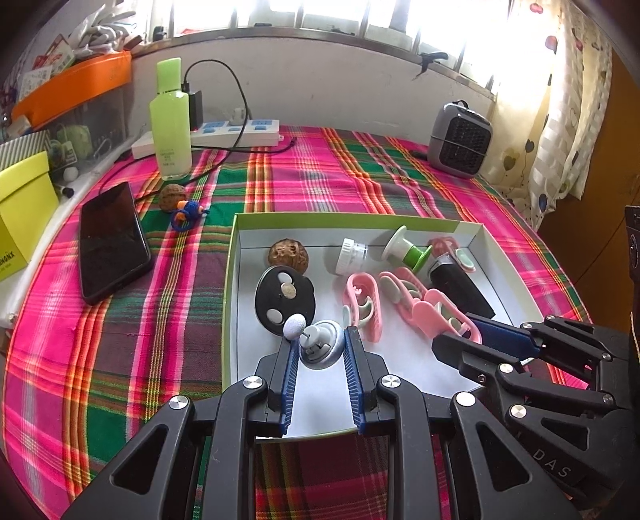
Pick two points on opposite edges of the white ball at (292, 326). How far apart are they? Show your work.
Physical span ≈ 1.3 cm
Endpoints: (285, 337), (302, 315)
Span in the image = √((302 - 285)² + (337 - 315)²) = 28 px
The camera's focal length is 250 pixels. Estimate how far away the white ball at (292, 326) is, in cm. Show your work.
Depth = focal length · physical span / span in the image = 250 · 1.3 / 28 = 11.6 cm
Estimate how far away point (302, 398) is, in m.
0.127
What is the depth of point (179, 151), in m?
0.234
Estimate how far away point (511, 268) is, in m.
0.182
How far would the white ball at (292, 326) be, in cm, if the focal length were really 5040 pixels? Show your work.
Depth = focal length · physical span / span in the image = 5040 · 1.3 / 28 = 234.0 cm
